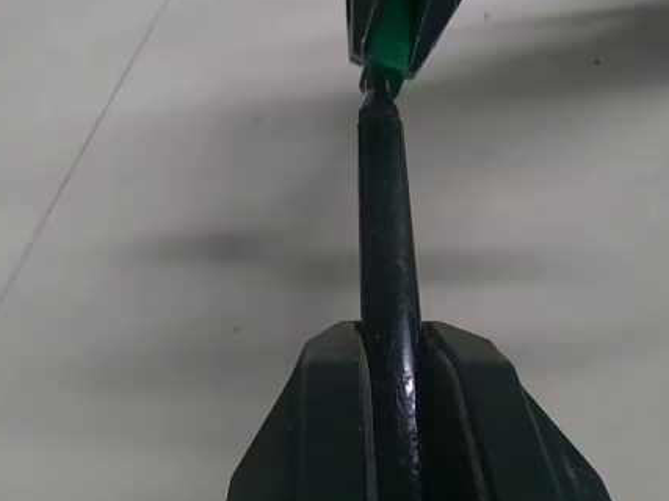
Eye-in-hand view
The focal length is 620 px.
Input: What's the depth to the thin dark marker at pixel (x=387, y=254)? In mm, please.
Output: 100
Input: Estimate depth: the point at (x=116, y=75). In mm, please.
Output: 343
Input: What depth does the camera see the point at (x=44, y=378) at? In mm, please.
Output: 214
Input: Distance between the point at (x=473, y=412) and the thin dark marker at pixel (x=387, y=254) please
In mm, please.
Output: 37
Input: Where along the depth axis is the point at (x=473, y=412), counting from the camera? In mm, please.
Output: 68
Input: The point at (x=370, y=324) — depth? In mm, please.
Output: 93
